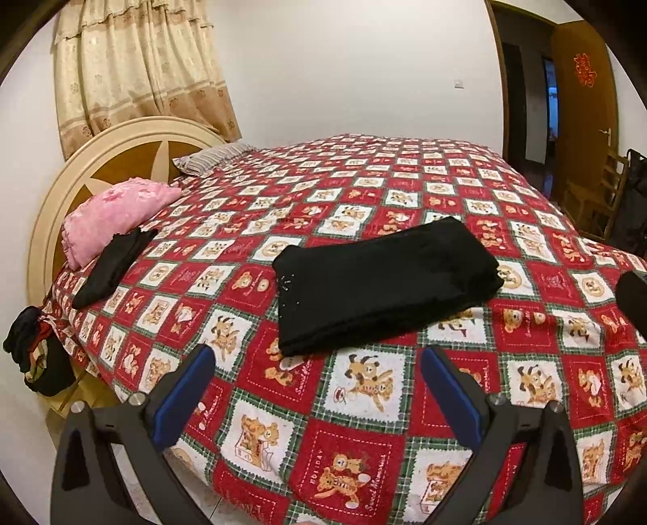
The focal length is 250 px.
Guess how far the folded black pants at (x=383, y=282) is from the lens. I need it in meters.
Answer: 0.274 m
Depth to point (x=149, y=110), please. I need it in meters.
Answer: 1.104 m
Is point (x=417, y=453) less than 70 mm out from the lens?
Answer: no
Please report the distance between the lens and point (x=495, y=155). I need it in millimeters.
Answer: 839 mm
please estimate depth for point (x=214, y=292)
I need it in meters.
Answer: 0.370 m
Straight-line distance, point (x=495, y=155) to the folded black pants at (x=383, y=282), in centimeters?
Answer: 111.6 cm
